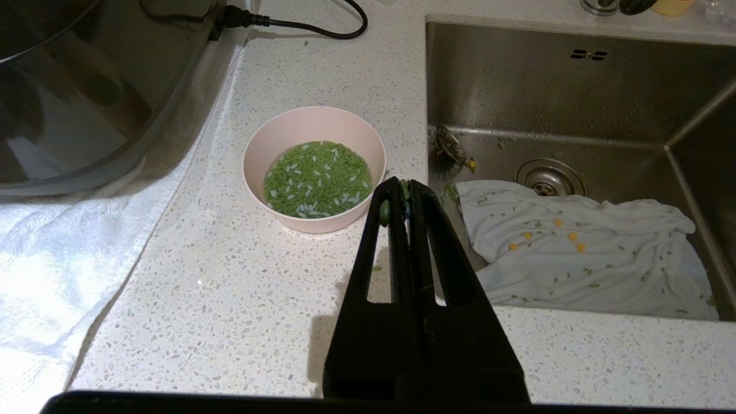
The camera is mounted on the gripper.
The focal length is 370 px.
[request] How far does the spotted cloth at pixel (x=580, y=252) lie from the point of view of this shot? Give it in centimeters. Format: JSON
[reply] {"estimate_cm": 54.7}
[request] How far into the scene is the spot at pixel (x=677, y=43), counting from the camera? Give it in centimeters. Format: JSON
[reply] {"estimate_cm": 50.6}
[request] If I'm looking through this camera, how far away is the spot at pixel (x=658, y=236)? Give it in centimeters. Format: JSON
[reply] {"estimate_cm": 57.2}
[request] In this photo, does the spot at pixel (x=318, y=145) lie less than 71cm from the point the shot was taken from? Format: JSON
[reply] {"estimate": true}
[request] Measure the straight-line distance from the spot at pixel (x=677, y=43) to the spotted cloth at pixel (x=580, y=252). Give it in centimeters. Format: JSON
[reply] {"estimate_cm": 31.5}
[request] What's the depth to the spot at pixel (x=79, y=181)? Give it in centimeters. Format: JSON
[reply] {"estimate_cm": 26.2}
